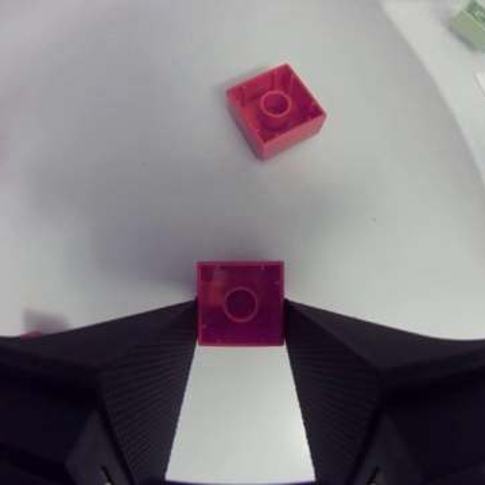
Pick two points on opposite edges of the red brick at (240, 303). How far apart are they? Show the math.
Physical size ≈ 3.0 cm
Edge pixels: (240, 262), (240, 345)
Size in pixels = 345 - 262 = 83 px
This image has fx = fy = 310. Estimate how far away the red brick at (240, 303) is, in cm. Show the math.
Depth = focal length × physical size / size in pixels = 310 × 3.0 / 83 = 11.2 cm
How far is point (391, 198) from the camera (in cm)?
13.7
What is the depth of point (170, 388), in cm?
7.5
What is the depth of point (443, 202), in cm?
13.6
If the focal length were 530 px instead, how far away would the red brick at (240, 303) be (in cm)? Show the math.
Depth = focal length × physical size / size in pixels = 530 × 3.0 / 83 = 19.2 cm
